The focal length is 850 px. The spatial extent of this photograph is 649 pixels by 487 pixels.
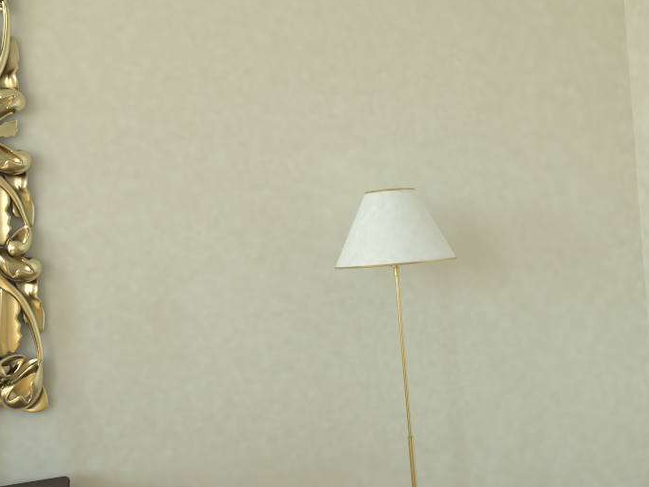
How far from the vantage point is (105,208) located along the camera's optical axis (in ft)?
8.84

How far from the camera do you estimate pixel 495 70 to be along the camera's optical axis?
307cm

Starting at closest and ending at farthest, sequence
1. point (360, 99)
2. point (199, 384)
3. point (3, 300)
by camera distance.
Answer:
point (3, 300) → point (199, 384) → point (360, 99)

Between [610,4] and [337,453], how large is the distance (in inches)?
77.7

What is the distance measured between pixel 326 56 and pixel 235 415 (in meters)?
1.24

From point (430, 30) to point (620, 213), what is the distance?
3.32 ft

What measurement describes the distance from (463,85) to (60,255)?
4.90ft

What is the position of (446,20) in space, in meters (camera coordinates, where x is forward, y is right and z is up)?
(3.02, 0.44, 0.80)

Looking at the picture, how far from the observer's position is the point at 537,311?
3.09 metres

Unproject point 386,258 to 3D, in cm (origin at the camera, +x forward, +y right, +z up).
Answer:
(244, 18, -4)

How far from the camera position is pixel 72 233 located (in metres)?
2.67

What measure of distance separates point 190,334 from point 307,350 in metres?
0.39

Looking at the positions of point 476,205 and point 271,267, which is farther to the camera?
point 476,205

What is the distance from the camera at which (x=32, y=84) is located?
2651mm

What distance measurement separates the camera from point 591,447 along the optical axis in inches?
123

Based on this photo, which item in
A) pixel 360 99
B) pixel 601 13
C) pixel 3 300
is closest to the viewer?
pixel 3 300

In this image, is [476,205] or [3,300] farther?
[476,205]

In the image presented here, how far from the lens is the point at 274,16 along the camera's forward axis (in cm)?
286

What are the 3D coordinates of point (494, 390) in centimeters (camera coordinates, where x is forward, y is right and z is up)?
(303, 62, -54)

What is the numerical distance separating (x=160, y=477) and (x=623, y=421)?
1.74 meters

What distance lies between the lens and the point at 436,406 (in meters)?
2.97

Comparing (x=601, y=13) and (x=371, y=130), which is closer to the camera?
(x=371, y=130)

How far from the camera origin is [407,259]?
2433 mm
